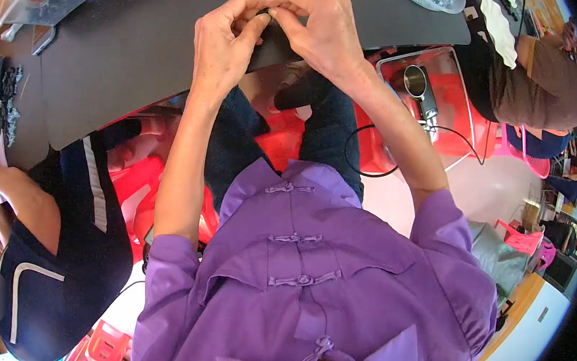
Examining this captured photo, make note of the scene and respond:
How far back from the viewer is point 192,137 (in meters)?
0.21

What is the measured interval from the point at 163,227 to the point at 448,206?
366 mm

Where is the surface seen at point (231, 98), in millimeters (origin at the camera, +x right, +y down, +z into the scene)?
(-137, -198, 496)

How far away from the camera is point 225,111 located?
483 millimetres

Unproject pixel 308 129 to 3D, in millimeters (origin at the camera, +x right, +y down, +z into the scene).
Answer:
(51, -123, 530)

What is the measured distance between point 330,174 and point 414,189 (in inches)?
7.59

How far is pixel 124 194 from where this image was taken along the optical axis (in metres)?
0.65

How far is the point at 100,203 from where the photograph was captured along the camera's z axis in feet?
1.40

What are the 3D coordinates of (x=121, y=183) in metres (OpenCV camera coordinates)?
(-0.671, 0.028, 0.712)

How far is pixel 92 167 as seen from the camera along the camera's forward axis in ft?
1.41

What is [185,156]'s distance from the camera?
0.22 meters

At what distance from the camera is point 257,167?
435 mm

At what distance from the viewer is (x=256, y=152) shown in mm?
489

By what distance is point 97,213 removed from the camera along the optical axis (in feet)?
1.36
